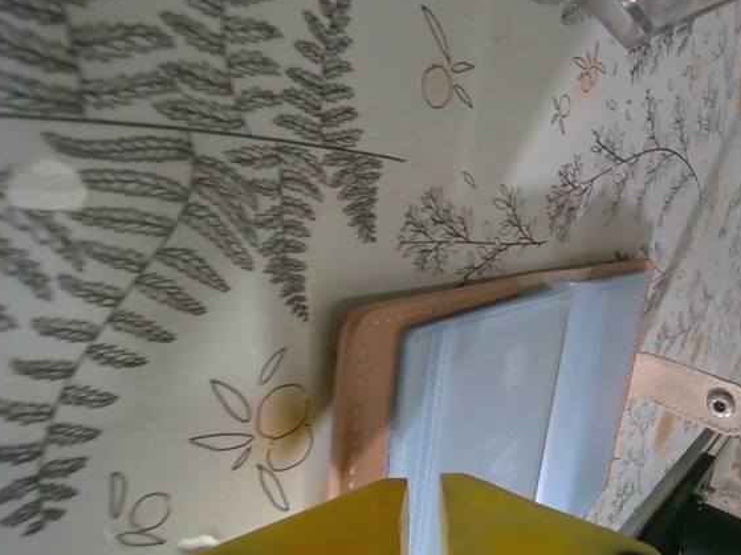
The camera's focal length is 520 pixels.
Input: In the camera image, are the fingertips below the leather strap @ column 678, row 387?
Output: Yep
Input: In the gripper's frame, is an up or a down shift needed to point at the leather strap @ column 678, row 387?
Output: down
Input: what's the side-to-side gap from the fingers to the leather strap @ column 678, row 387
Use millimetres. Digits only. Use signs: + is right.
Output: 107
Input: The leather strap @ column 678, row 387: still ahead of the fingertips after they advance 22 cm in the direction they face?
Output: Nope
